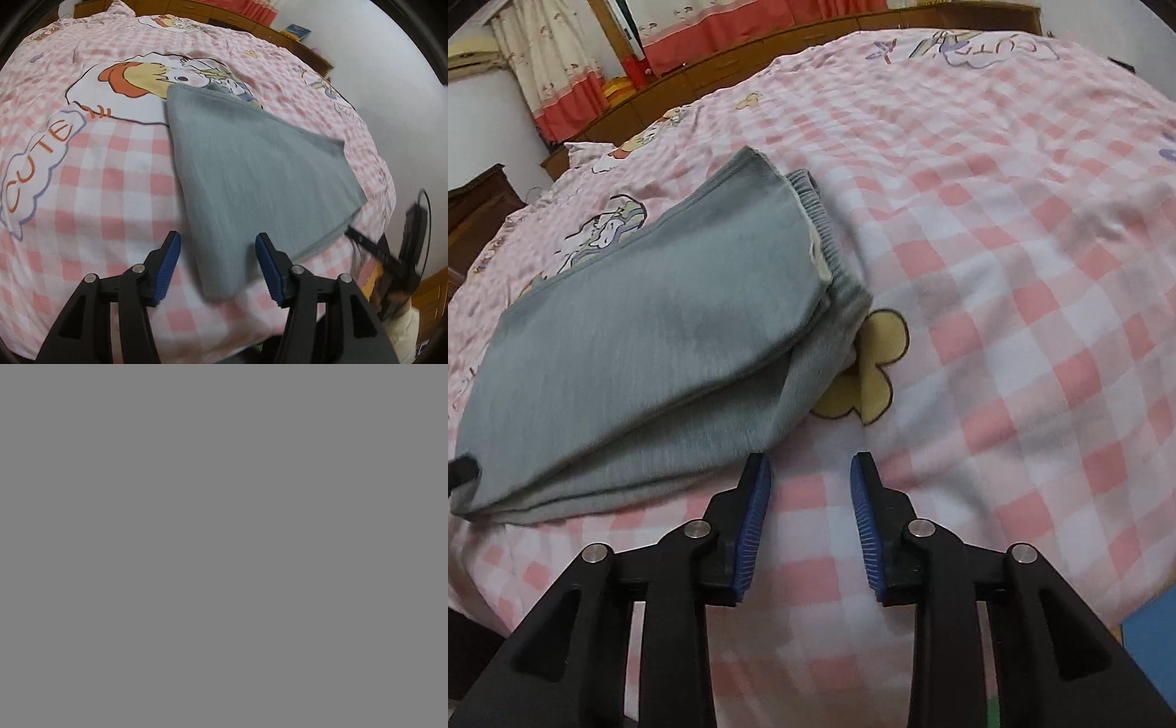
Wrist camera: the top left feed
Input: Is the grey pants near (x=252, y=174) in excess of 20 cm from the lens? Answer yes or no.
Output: no
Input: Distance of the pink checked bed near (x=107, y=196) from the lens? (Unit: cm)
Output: 10.2 cm or so.
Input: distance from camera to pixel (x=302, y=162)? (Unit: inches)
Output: About 7.5 in from the camera.
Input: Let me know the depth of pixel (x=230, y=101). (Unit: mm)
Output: I'd say 176 mm.
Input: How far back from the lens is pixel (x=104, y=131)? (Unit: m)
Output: Roughly 0.119 m from the viewpoint.
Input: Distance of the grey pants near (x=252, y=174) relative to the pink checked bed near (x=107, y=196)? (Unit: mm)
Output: I get 120 mm.
